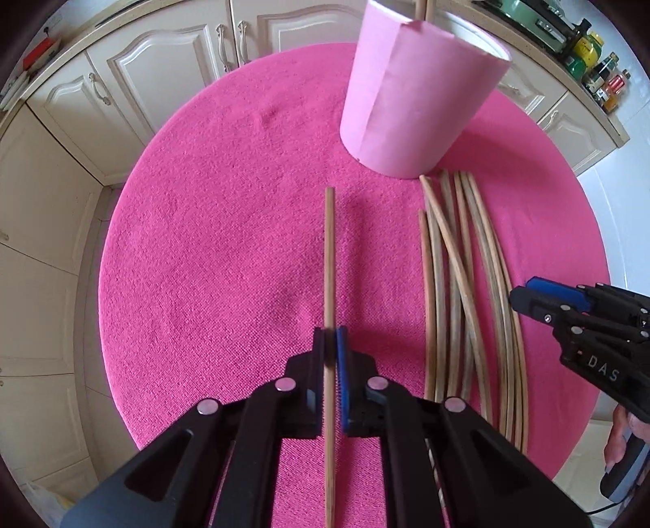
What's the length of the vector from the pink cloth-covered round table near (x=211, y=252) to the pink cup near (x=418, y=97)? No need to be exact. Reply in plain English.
Close to 14 cm.
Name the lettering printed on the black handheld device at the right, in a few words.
White letters reading "DALI"
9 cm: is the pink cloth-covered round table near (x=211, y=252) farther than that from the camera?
yes
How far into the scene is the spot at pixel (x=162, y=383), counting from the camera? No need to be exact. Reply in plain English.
Looks like 11 cm.
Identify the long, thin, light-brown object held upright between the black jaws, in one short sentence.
It is a thin wooden stick.
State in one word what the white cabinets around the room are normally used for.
Storage
